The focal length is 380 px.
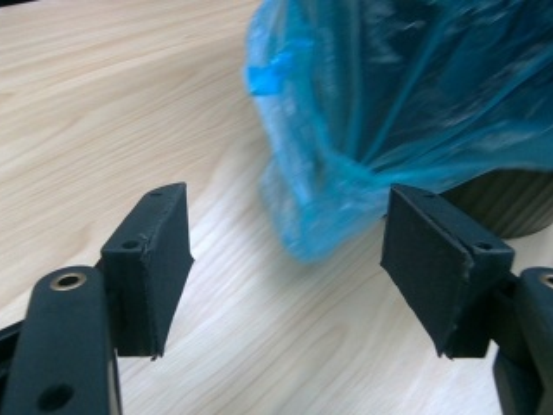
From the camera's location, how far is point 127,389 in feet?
0.468

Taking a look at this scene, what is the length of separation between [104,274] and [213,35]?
37.1 centimetres

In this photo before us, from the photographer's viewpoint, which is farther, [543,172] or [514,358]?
[543,172]

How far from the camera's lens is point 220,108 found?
28.9cm

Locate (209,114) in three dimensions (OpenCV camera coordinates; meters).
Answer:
(-0.051, -0.070, 0.281)

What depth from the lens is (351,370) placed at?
0.160 metres

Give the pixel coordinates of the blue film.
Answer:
[324, 225]

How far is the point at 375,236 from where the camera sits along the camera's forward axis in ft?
0.704

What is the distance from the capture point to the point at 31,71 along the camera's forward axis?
29.7 centimetres

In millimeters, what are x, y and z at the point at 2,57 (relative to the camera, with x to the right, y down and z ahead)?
(-237, -129, 307)

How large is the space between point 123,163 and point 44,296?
0.593ft

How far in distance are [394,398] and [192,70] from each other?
29.2 centimetres

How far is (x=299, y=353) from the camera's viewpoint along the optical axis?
162mm

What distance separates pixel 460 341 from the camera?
0.080m

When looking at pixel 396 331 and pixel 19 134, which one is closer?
pixel 396 331

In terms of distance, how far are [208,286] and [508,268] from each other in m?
0.132

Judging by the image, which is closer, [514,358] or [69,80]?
[514,358]

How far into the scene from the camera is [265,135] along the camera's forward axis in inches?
10.62
